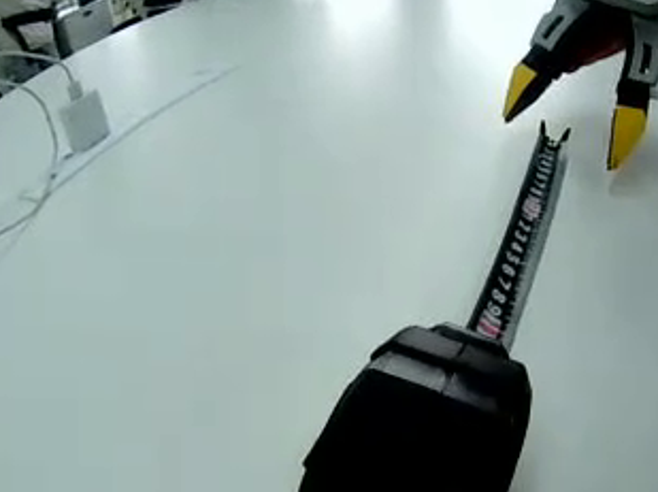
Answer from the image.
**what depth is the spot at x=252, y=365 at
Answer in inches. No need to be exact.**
8

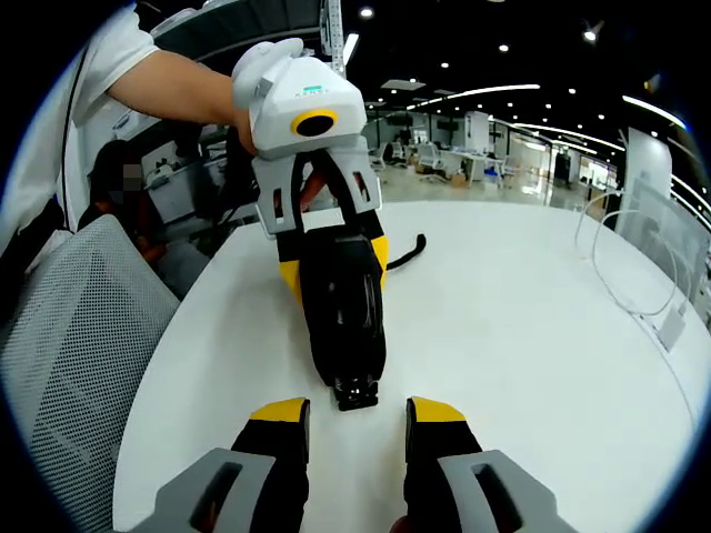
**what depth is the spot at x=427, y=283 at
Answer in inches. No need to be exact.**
9

